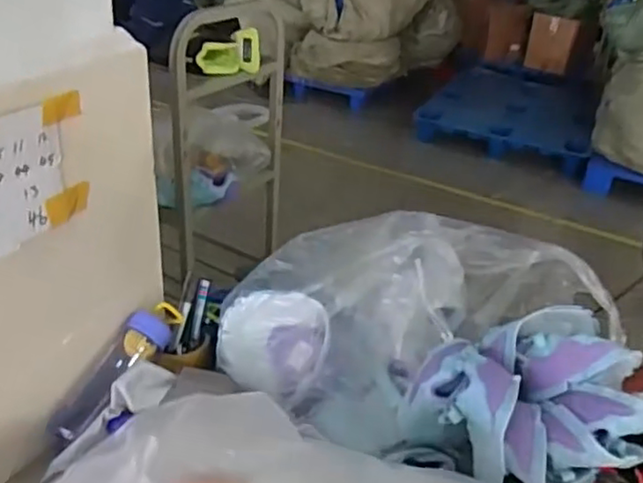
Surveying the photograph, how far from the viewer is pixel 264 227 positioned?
1.464m

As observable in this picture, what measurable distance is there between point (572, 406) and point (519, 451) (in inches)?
3.73

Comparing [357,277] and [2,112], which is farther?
[357,277]

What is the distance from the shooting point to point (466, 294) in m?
0.910

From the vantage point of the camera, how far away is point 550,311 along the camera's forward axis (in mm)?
800

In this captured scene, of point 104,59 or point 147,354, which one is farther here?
point 147,354

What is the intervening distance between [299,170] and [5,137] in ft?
6.838

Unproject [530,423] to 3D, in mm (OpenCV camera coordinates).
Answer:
(227, 197, 700)

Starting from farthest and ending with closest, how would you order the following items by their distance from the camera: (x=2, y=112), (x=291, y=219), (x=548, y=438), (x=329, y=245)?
(x=291, y=219), (x=329, y=245), (x=548, y=438), (x=2, y=112)

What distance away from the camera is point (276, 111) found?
1.319 meters

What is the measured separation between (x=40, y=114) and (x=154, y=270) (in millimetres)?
285

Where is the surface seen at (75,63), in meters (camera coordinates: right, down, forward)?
(-0.250, -0.180, 0.656)

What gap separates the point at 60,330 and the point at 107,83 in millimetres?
282

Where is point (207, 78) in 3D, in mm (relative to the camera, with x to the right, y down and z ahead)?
(-204, -291, 1157)

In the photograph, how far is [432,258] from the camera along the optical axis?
2.712ft

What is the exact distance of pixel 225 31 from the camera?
1241 millimetres

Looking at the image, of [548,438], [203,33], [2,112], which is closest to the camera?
[2,112]

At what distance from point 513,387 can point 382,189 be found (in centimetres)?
227.3

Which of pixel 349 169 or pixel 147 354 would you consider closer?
pixel 147 354

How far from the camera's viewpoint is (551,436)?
69.1 centimetres

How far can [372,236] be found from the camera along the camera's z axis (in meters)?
0.905

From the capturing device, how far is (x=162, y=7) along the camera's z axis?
4.018 feet

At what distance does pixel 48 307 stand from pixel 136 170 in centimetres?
18.9
